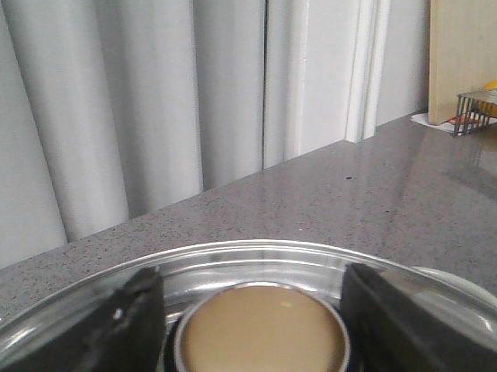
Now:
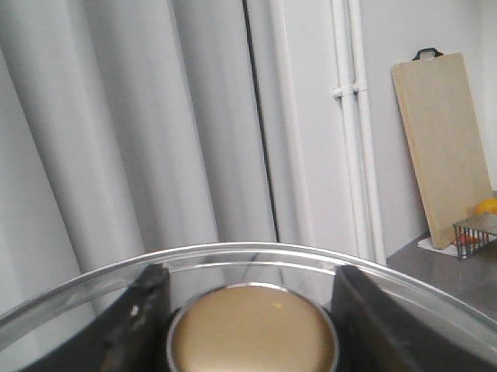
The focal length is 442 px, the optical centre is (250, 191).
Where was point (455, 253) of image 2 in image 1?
[450, 130]
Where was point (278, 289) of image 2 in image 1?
moved
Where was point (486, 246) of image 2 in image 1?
[484, 127]
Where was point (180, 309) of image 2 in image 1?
moved
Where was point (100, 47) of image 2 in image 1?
out of view
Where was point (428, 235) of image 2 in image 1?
[425, 111]
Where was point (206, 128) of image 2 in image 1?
out of view
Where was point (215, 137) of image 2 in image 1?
out of view
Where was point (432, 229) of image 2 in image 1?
[432, 102]
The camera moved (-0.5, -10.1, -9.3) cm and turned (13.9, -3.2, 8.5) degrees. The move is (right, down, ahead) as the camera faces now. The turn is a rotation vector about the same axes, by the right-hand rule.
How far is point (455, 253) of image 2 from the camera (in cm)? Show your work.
In image 1: (450, 130)
Lens distortion: small
Without the rotation = (450, 130) rotated by (-13.9, 3.2, -8.5) degrees = (474, 206)
Parallax in y = 206 - 253 = -47 px
Pixels from centre = 206 - 191 = 15 px
Depth = (focal length * move down - pixels from centre * move ahead) / parallax = (442 * (-10.1) - 15 * (-9.3)) / (-47) = (-4464.2 - (-139.5)) / (-47) = -4324.7 / (-47) = 92.0 cm
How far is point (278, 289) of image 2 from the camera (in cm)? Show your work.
In image 1: it moved, so can't triangulate
Estimated depth: about 10.4 cm
